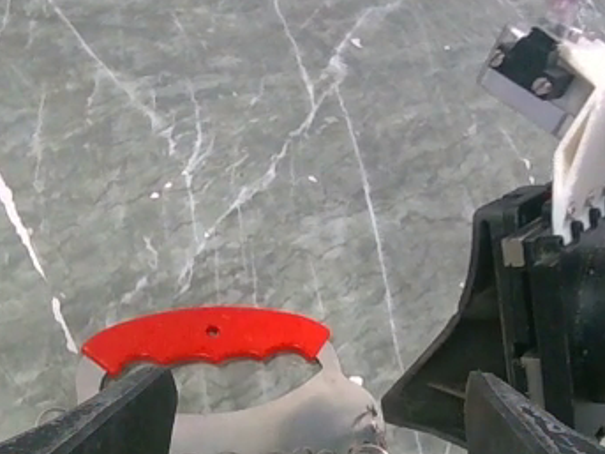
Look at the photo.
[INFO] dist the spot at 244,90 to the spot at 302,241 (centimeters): 11.5
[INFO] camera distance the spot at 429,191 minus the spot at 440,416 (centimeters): 15.9
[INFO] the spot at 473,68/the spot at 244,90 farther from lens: spot at 473,68
